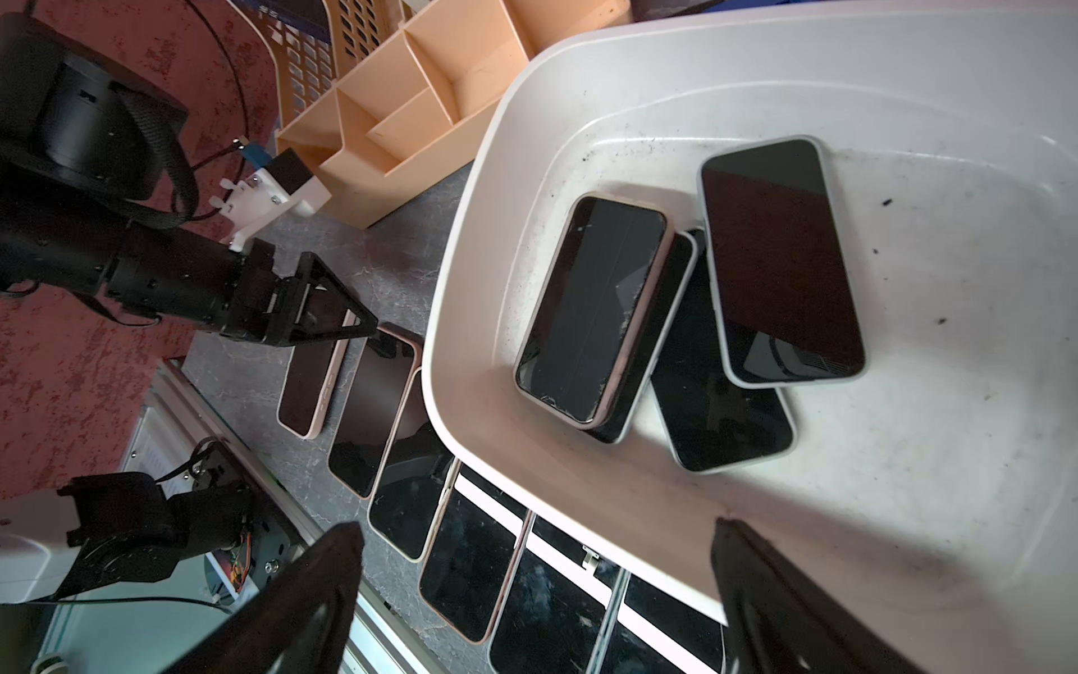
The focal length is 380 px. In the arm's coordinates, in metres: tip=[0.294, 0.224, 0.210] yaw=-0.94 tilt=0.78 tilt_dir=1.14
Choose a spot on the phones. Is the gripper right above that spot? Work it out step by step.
Phones: at (593, 308)
Spot straight below the gripper: (653, 465)
Error right in the picture ≈ -0.032 m
Error up in the picture ≈ 0.102 m
Picture right, in the arm's axes = (cos(yaw), sin(yaw)) = (cos(-0.94), sin(-0.94)) = (0.590, -0.808)
Picture up, in the arm's axes = (-sin(yaw), cos(yaw)) = (0.808, 0.590)
Move = error right × picture right + error up × picture up = -0.032 × (0.590, -0.808) + 0.102 × (0.808, 0.590) = (0.064, 0.086) m
Target = tip + move = (0.294, 0.224) + (0.064, 0.086) = (0.358, 0.310) m
Length of the move = √(0.064² + 0.086²) = 0.107 m
Lined up (within 0.02 m)? 0.107 ≥ 0.02, so no
